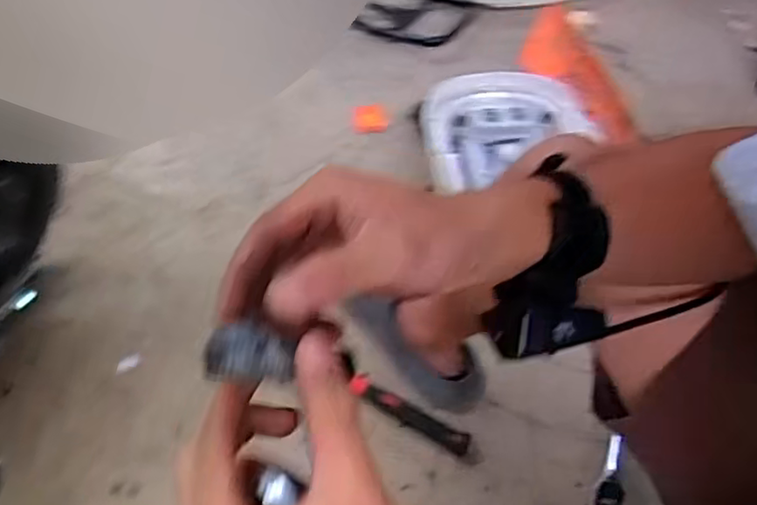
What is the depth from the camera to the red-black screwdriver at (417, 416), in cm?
78.6
